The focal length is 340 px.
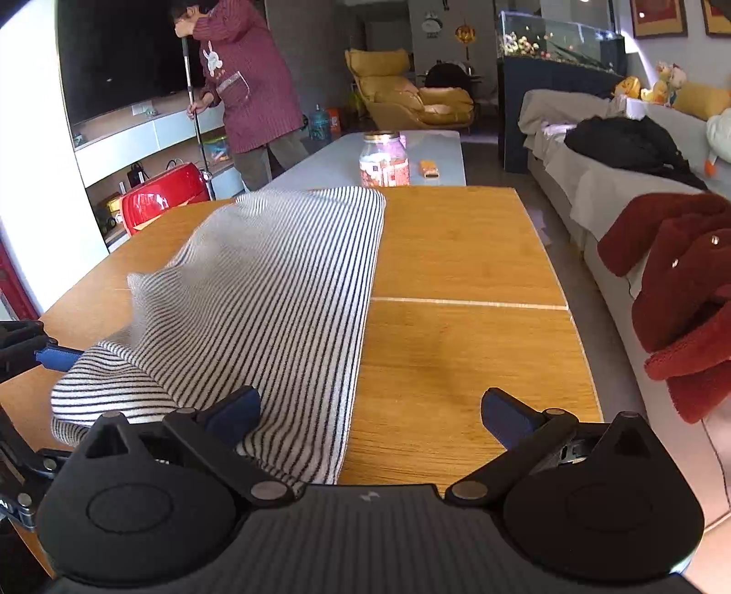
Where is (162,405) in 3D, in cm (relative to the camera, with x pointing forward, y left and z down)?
(12.3, 8.9, 4.1)

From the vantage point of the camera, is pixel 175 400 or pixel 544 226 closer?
pixel 175 400

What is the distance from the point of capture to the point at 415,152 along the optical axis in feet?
3.69

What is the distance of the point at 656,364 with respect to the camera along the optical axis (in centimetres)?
34.9

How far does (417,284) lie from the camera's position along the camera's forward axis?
10.36 inches

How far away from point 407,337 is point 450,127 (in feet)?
7.79

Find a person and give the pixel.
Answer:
(247, 87)

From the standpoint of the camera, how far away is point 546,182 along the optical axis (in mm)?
1599

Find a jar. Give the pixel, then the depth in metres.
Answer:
(384, 158), 0.735 metres

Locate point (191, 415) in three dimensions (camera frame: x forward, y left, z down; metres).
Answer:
(0.086, 0.052, 0.030)

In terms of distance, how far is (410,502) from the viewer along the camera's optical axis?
5.3cm

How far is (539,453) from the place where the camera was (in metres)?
0.06

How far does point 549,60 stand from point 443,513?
2.62 meters

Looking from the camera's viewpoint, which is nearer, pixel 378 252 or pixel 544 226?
pixel 378 252

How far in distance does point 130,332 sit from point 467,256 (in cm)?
26.7

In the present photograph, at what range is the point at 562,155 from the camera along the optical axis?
3.916ft

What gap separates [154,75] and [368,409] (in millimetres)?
2373

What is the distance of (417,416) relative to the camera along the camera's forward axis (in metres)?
0.17

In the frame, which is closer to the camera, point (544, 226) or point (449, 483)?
point (449, 483)
